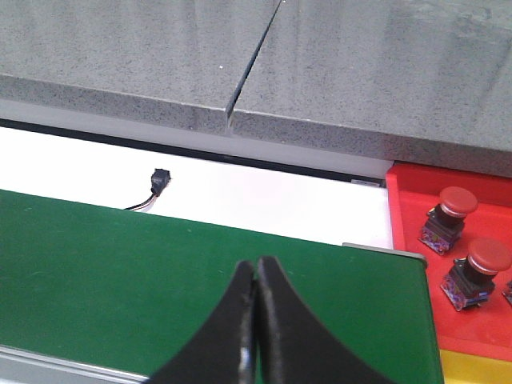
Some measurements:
Suppose I mirror this picture across its vertical axis. Would the red tray at pixel (475, 331) then appear on the right or left?

Left

On a round trip from its current spot to the red button at pixel (458, 199) and back, does the gripper's outbound leg head left in the camera view?

No

If the red tray at pixel (475, 331) were nudged toward the picture's centre line, which way would it travel, right or left?

Left

